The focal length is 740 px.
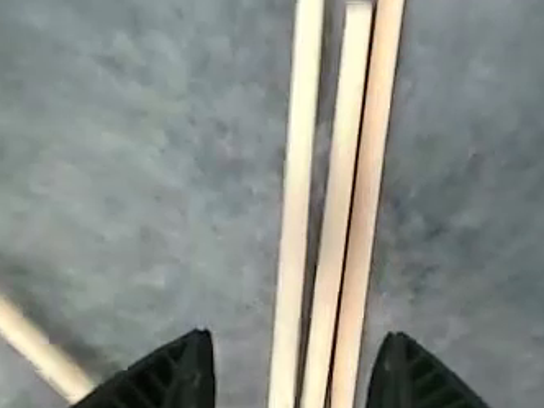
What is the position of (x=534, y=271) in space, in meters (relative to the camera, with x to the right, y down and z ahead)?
(0.065, 0.017, 0.186)

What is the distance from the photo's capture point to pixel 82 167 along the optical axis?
17.1 centimetres

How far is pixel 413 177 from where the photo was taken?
17.9 cm

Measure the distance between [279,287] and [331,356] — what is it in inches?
0.98

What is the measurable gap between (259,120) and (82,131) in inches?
1.60

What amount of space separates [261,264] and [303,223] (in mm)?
15

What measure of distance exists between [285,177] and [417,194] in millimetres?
32

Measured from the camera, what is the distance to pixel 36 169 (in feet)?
0.56

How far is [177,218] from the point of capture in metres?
0.17

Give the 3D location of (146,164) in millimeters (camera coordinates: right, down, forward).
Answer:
(-29, -9, 172)

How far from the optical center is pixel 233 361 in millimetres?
181

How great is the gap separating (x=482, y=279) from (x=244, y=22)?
85 millimetres

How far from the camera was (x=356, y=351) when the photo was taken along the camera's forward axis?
18.2 cm

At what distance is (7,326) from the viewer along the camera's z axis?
0.17 m

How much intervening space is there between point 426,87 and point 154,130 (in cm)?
6.4

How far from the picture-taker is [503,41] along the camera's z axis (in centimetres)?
17.7

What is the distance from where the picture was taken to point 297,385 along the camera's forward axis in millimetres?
183

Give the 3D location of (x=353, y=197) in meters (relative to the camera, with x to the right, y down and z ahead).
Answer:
(0.019, -0.002, 0.177)
